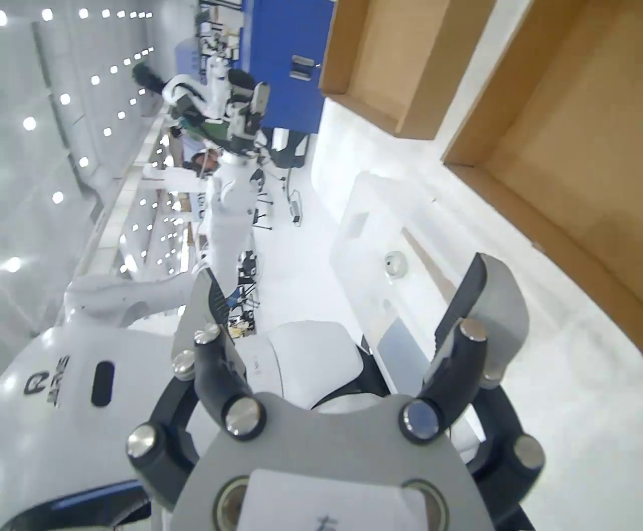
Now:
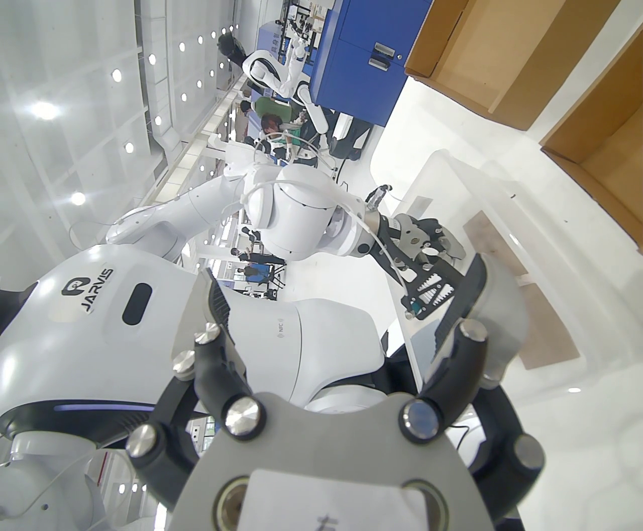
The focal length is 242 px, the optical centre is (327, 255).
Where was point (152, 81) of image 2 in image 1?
[69, 121]
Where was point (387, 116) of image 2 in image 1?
[317, 125]
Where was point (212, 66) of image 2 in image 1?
[132, 94]
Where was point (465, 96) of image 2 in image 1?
[378, 110]
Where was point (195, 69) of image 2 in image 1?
[114, 100]
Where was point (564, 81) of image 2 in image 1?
[456, 92]
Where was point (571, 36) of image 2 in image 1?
[454, 51]
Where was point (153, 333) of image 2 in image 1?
[128, 408]
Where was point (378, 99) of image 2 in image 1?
[306, 109]
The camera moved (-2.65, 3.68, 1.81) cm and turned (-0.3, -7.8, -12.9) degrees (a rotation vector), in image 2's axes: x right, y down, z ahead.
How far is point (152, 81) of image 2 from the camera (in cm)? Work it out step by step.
In image 1: (69, 121)
Lens distortion: too large to triangulate
Depth ≈ 403.4 cm
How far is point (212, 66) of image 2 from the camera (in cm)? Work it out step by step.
In image 1: (132, 94)
Lens distortion: too large to triangulate
Depth ≈ 535.9 cm
